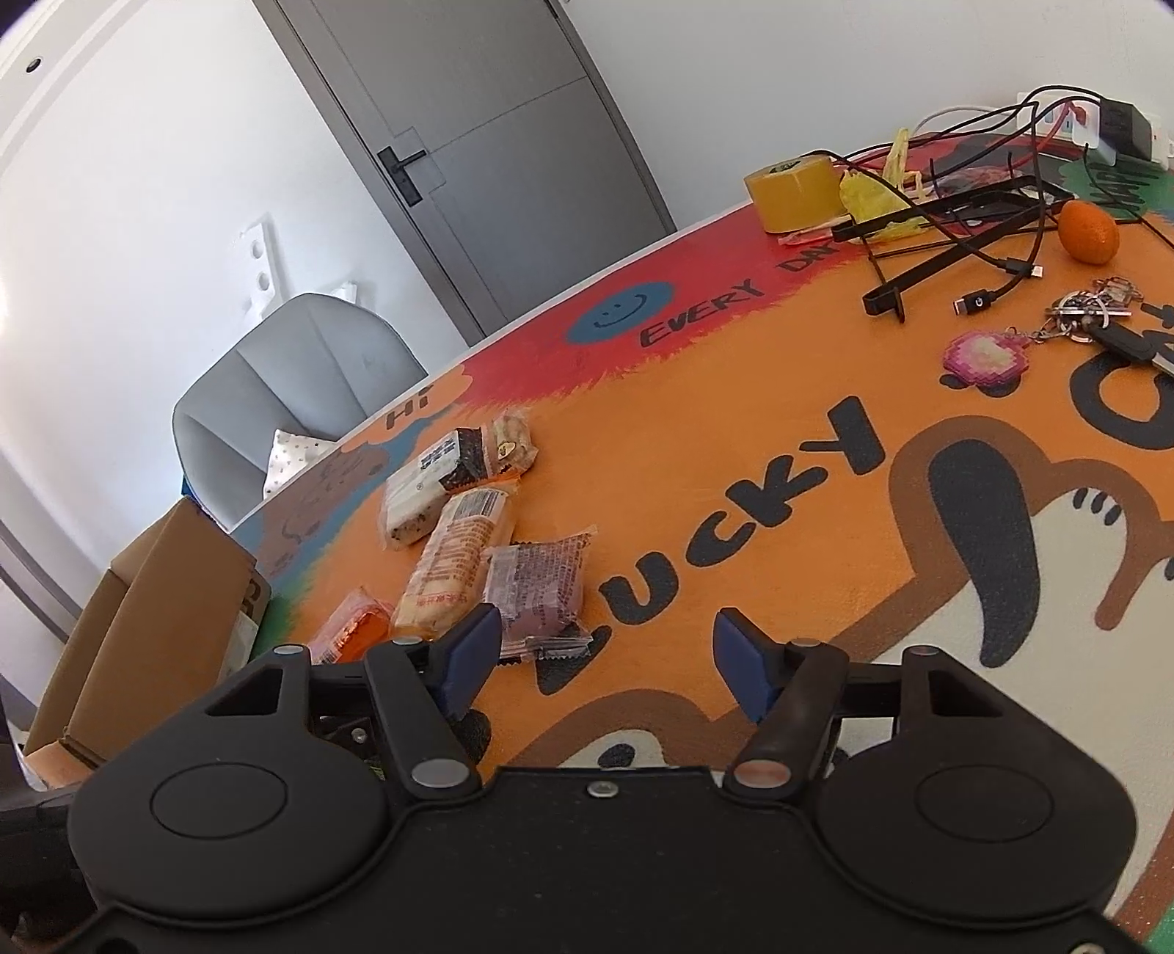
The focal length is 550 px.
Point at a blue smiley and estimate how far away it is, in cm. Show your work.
Pixel: (625, 310)
Edge pixels: (566, 337), (673, 287)
Size in pixels = sqrt((673 - 566)**2 + (337 - 287)**2) = 118 px
Actual size ~ 9.4 cm
Depth = focal length * actual size / size in pixels = 550 * 9.4 / 118 = 43.8 cm
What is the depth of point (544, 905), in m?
0.038
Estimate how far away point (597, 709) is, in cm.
17.5
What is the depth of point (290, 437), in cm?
83.4
